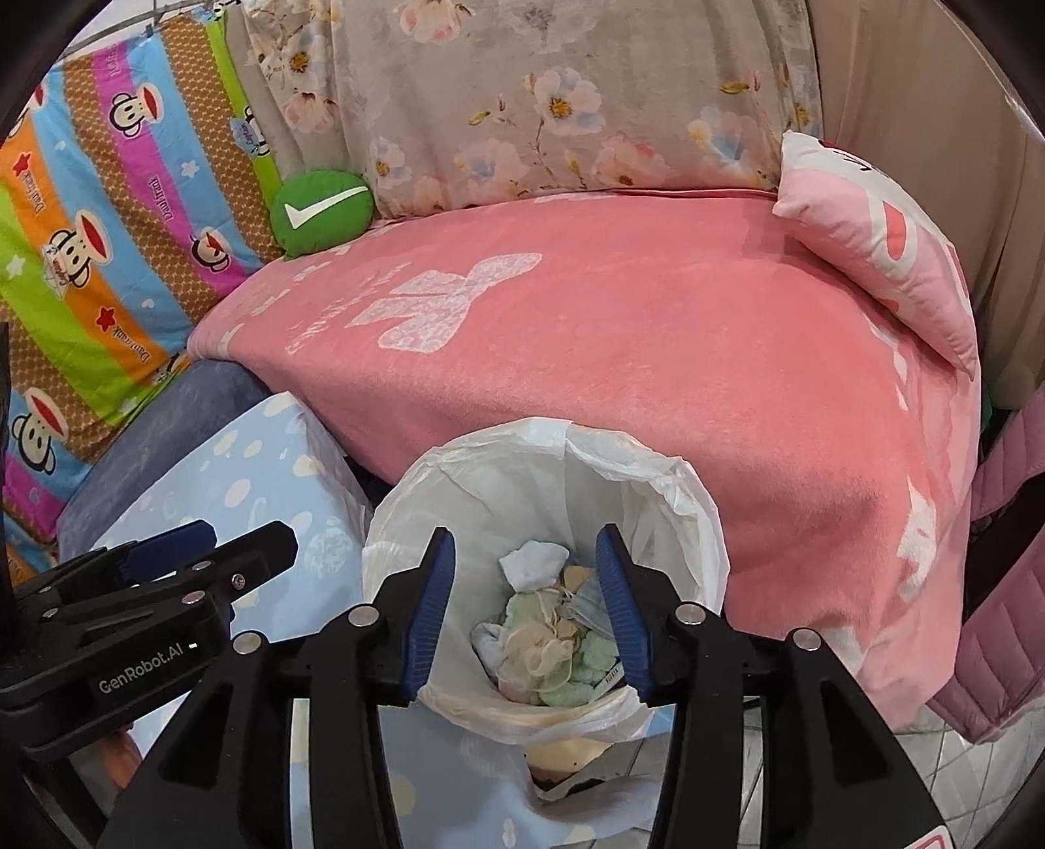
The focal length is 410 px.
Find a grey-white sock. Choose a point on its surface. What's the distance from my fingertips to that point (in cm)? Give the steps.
Where the fingertips would meet: pixel (528, 550), depth ~ 12.9 cm
Grey-white sock: pixel (533, 563), depth ~ 42.4 cm
Forward = object depth - fingertip depth = 42.4 - 12.9 = 29.5 cm
Right of the fingertips ~ 0.8 cm
Down from the fingertips ~ 9.8 cm
Total distance = sqrt(forward**2 + right**2 + down**2) = sqrt(29.5**2 + 0.8**2 + 9.8**2) = 31.1 cm
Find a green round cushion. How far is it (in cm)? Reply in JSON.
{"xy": [321, 213], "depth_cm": 100.9}
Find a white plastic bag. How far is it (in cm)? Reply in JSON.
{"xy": [654, 484], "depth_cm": 28.2}
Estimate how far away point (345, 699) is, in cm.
5.2
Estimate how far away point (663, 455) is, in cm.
29.8
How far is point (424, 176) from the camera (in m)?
0.95
